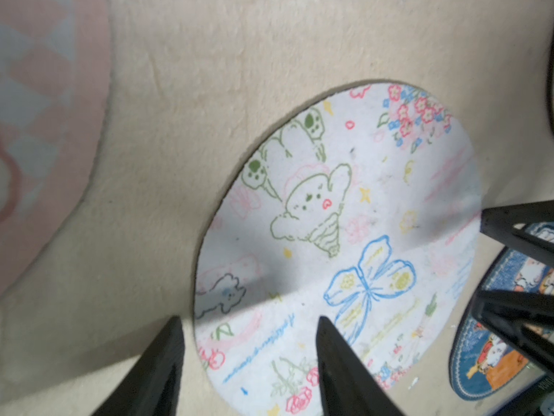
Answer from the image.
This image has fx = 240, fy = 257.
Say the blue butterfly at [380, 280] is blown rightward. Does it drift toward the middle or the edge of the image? The edge
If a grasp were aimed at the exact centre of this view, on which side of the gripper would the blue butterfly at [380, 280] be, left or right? Right
